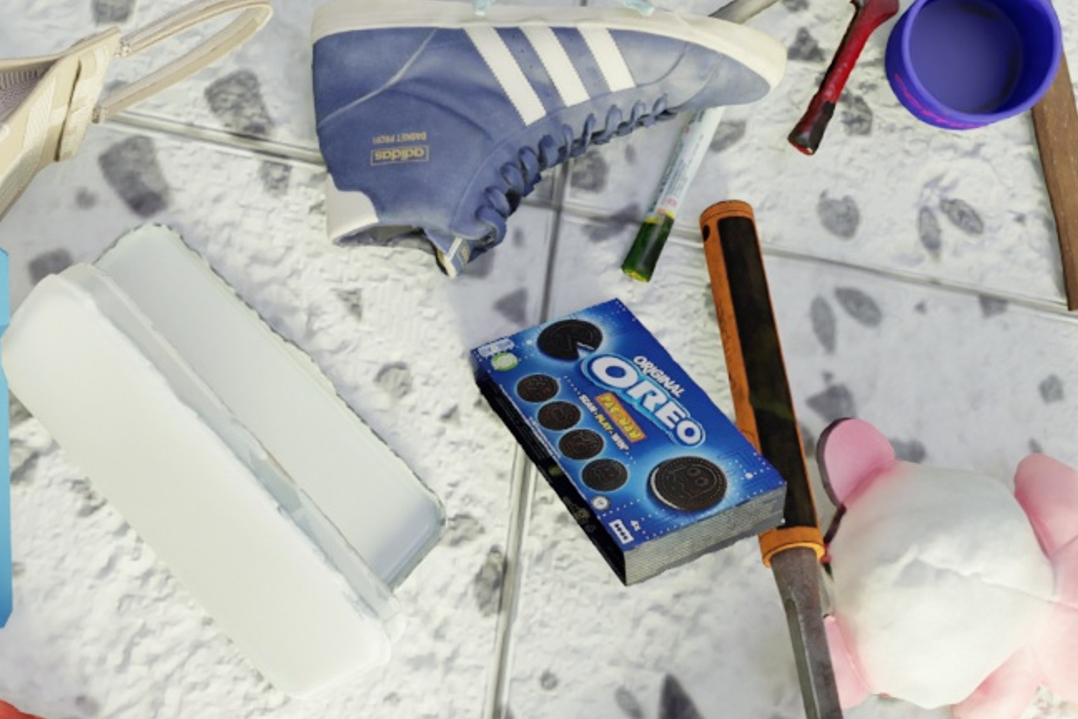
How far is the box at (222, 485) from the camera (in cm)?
67.2
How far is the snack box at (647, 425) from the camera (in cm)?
69.0
